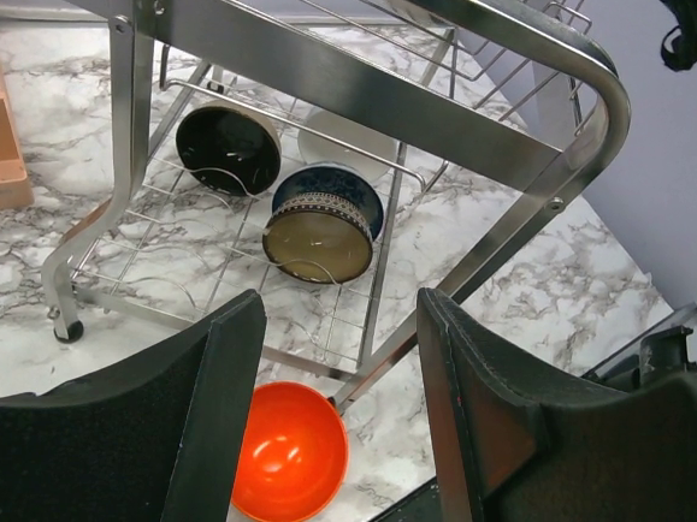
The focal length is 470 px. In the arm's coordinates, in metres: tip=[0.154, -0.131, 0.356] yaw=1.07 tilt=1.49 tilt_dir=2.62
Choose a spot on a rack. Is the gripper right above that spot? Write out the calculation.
Rack: pixel (464, 125)
Going straight down, the gripper lands at: (223, 472)
Offset right in the image ~ 0.051 m
Offset up in the image ~ 0.090 m
Image right, in the arm's axes = (cos(yaw), sin(yaw)) = (cos(1.07), sin(1.07)) = (0.480, 0.877)
Image up, in the arm's axes = (-sin(yaw), cos(yaw)) = (-0.877, 0.480)
Move = offset right * image right + offset up * image up = 0.051 * (0.480, 0.877) + 0.090 * (-0.877, 0.480) = (-0.054, 0.088) m
Goal = tip + move = (0.154, -0.131) + (-0.054, 0.088) = (0.100, -0.043) m
Length of the move = sqrt((-0.054)**2 + 0.088**2) = 0.103 m
Lined up (within 0.02 m)? 0.103 >= 0.02, so no
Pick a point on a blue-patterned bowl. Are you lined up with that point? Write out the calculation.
Blue-patterned bowl: pixel (338, 179)
Going straight down, the gripper lands at: (223, 472)
Offset right in the image ~ 0.058 m
Offset up in the image ~ 0.250 m
Image right, in the arm's axes = (cos(yaw), sin(yaw)) = (cos(1.07), sin(1.07)) = (0.480, 0.877)
Image up, in the arm's axes = (-sin(yaw), cos(yaw)) = (-0.877, 0.480)
Move = offset right * image right + offset up * image up = 0.058 * (0.480, 0.877) + 0.250 * (-0.877, 0.480) = (-0.191, 0.171) m
Goal = tip + move = (0.154, -0.131) + (-0.191, 0.171) = (-0.037, 0.040) m
Length of the move = sqrt((-0.191)**2 + 0.171**2) = 0.256 m
Lined up (within 0.02 m)? 0.256 >= 0.02, so no
